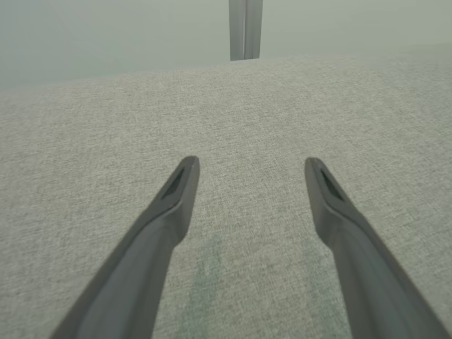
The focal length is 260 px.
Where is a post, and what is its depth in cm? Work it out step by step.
Pixel: (251, 14)
Opposite edges: (228, 13), (261, 13)
Size in the image = 261 - 228 = 33 px
Actual size ≈ 7.5 cm
Distance from the camera = focal length * actual size / size in the image = 260 * 7.5 / 33 = 59.1 cm
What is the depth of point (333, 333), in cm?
10.6
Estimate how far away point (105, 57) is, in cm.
55.2
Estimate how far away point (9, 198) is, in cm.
15.4
